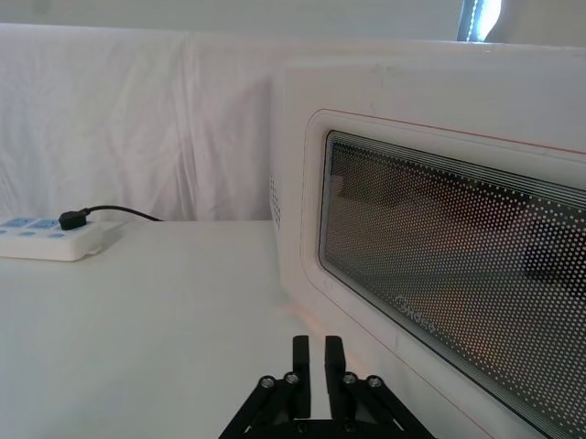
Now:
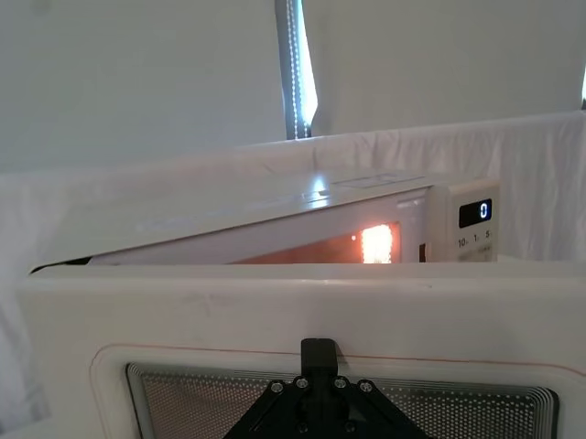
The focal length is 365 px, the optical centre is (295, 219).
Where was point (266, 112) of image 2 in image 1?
[442, 20]
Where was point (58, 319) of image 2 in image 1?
[314, 80]
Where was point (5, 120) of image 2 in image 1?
out of view
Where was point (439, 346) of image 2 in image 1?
out of view
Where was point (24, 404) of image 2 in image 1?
[211, 212]
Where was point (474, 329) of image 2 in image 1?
out of view
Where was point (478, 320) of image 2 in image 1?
out of view
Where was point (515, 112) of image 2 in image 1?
out of view
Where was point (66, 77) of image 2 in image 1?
out of view
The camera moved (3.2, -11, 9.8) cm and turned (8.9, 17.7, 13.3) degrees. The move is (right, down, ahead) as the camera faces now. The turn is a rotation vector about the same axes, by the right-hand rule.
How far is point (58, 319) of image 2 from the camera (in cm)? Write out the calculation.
In image 1: (314, 80)
Lens distortion: small
Without the rotation = (314, 80) rotated by (-8.9, -17.7, -13.3) degrees = (175, 150)
Shift in y = 150 - 319 = -169 px
Pixels from centre = 150 - 219 = -69 px
Depth = (focal length × move down - pixels from centre × move ahead) / shift = (365 × (-11) - (-69) × 9.8) / (-169) = (-4015 - (-676.2)) / (-169) = -3338.8 / (-169) = 19.8 cm
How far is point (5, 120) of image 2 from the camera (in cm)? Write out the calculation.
In image 1: out of view, so can't triangulate
Depth ≈ 62.9 cm
